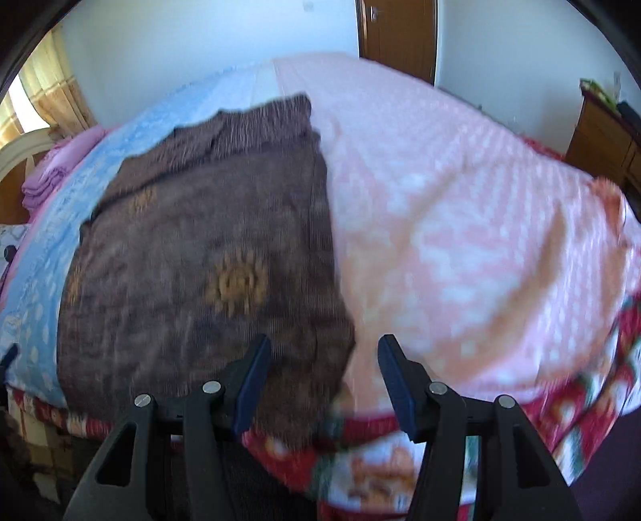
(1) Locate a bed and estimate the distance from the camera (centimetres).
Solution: 461,225, 17 cm
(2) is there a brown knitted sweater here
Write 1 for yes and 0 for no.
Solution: 1
